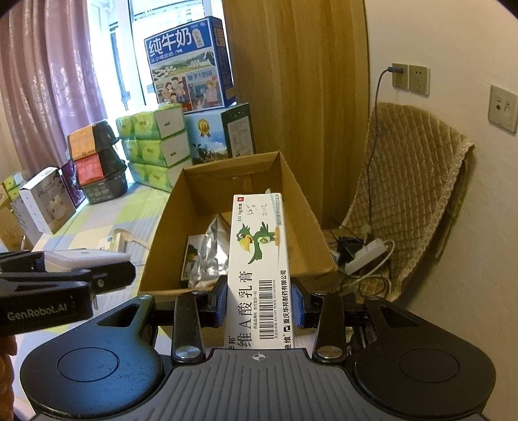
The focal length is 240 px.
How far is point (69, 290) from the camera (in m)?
0.084
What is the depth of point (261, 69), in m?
0.659
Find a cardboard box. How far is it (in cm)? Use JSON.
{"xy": [187, 57], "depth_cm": 53.1}
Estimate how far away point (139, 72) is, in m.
1.357
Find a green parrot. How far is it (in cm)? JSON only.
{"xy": [261, 237], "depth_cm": 15.0}
